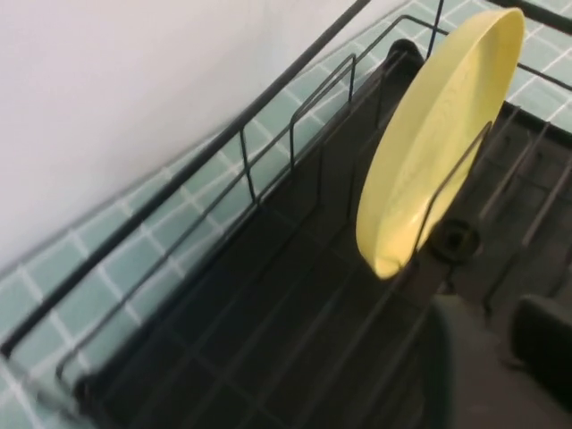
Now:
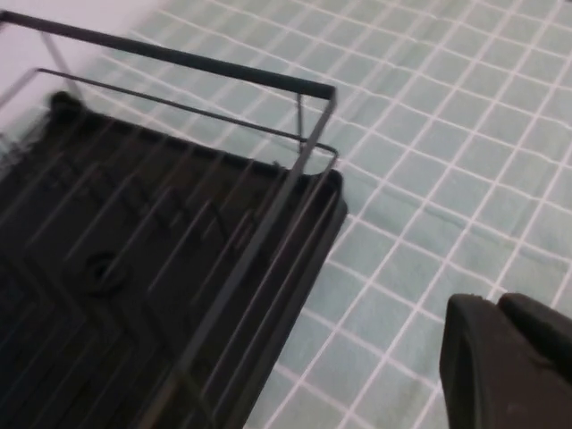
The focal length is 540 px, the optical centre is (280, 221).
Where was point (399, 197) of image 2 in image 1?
out of view
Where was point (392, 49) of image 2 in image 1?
out of view
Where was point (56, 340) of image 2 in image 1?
[410, 287]
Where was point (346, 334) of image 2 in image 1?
out of view
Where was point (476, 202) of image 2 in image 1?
out of view
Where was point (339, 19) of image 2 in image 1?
out of view
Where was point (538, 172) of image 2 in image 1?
out of view
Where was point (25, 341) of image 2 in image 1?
[378, 283]
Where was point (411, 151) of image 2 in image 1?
out of view
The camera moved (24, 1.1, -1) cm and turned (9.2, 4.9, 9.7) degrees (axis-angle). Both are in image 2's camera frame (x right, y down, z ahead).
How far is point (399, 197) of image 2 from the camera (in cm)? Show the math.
In image 1: out of view, so can't triangulate
Estimated depth ≈ 44.2 cm
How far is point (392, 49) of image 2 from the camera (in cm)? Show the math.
In image 1: out of view, so can't triangulate
Estimated depth ≈ 56.1 cm
